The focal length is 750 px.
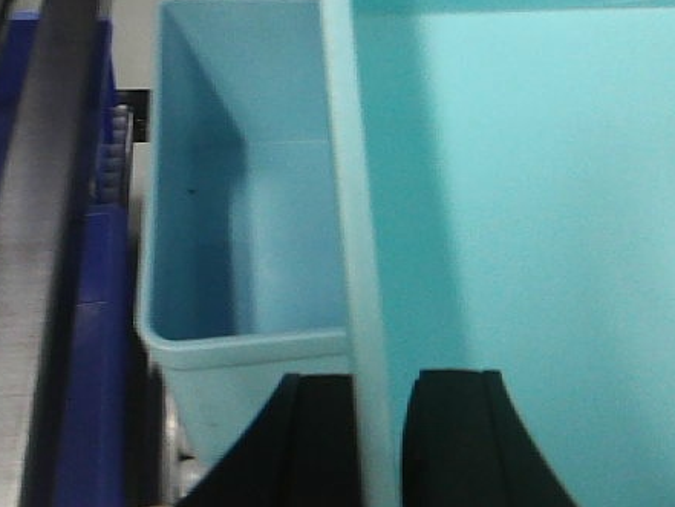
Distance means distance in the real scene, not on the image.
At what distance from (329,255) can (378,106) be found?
256 millimetres

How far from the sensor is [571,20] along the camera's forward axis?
22.9 cm

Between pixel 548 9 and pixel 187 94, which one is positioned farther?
pixel 187 94

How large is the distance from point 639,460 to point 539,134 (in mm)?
89

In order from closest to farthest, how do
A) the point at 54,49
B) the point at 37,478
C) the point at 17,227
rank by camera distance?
the point at 37,478, the point at 17,227, the point at 54,49

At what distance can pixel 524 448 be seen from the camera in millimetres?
94

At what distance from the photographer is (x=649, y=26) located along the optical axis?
8.99 inches

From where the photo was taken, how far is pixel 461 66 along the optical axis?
21.9cm

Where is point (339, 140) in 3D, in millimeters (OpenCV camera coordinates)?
(0, -18, 121)

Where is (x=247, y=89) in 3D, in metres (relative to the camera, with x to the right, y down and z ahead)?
(-0.059, -0.108, 0.495)

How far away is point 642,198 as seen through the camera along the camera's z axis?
20.4 cm

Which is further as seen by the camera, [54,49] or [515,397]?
[54,49]

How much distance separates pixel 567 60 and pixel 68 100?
0.362 meters

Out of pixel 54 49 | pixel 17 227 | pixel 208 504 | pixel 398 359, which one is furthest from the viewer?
pixel 54 49

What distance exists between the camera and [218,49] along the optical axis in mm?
480

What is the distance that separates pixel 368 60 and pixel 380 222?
5.1 centimetres

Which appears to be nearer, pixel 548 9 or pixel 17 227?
pixel 548 9

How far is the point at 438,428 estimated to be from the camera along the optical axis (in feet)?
0.321

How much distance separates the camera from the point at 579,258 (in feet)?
0.643

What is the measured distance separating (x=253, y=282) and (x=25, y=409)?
0.149 metres

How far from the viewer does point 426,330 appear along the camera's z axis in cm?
19.0

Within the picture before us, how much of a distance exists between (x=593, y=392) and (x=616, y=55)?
10.1 centimetres

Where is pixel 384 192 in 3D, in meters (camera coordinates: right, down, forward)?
(0.013, -0.017, 0.207)
